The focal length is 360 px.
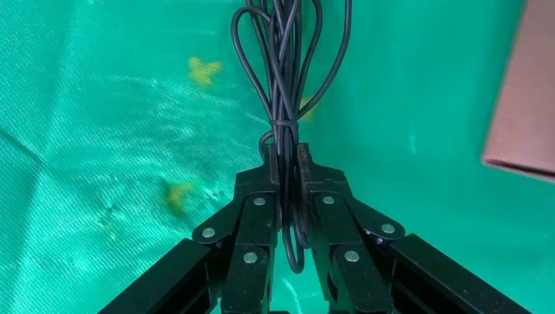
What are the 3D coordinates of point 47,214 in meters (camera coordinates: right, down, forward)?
(-0.101, 0.025, 0.152)

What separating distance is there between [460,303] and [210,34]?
0.140 metres

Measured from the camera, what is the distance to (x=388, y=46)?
0.197m

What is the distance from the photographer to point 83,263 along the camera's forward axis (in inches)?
6.31

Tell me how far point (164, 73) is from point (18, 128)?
0.064 meters

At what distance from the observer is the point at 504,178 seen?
247 mm

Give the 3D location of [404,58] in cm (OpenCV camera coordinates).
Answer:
(7.2, -5.6, 20.2)

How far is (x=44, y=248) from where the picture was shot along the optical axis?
0.154 meters

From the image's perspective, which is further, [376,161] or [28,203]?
[376,161]

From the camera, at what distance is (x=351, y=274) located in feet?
0.272

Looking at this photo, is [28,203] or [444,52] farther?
[444,52]

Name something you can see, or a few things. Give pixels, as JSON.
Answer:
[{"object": "thin cord", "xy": [284, 43]}]

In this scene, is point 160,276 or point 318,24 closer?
point 160,276

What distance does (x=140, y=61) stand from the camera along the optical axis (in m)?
0.153

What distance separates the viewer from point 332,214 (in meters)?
0.107

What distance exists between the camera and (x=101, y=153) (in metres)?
0.155

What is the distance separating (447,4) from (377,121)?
0.079m

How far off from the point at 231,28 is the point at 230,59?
1.4cm
